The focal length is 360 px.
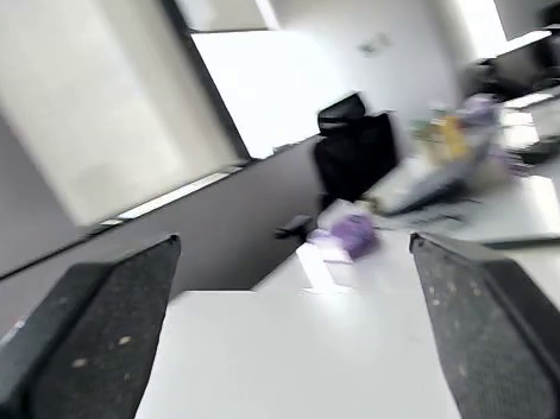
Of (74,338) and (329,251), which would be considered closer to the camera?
(74,338)

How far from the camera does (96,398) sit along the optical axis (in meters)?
0.067

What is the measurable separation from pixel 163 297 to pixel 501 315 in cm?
7.6

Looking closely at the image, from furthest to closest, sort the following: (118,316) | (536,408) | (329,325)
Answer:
(329,325)
(118,316)
(536,408)

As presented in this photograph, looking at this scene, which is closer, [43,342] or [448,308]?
[43,342]

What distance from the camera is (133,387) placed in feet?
0.256

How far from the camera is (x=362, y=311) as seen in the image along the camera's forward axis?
1.674 feet

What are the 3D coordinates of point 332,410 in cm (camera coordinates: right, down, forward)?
(5.3, 20.4, 35.8)

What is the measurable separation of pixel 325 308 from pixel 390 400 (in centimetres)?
23.5

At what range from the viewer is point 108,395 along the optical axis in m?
0.070

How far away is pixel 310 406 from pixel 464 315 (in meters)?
0.357

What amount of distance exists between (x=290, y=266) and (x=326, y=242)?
0.119 metres

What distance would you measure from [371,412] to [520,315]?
1.090 feet

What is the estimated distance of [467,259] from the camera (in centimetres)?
7.3

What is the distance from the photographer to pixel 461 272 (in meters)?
0.074

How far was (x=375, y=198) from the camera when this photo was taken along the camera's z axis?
89.7 centimetres

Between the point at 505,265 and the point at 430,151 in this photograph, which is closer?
the point at 505,265

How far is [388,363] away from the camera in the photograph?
15.25 inches

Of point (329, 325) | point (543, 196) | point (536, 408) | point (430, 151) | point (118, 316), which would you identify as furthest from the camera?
point (430, 151)

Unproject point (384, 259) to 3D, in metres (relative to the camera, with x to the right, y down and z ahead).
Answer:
(0.194, 0.093, 0.654)

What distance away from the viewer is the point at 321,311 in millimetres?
561

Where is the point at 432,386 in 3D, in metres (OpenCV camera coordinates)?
(0.146, 0.170, 0.331)

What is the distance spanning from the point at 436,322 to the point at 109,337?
0.238 ft
